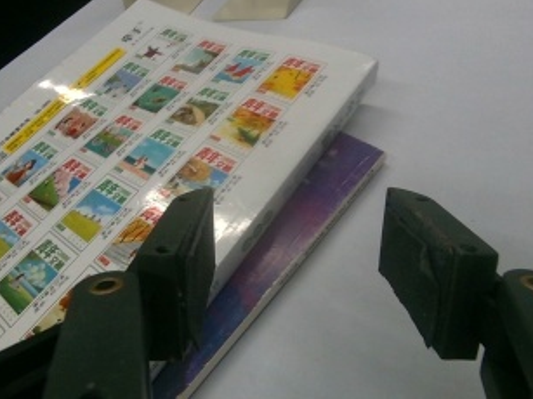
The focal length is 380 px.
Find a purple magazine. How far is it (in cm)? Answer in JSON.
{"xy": [351, 160], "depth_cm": 17.6}
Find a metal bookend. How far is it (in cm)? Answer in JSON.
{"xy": [264, 0], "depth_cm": 33.8}
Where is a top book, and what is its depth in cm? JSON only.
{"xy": [190, 104], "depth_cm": 20.2}
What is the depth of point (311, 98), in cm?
18.6
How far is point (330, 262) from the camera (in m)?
0.16
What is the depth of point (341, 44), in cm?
25.9
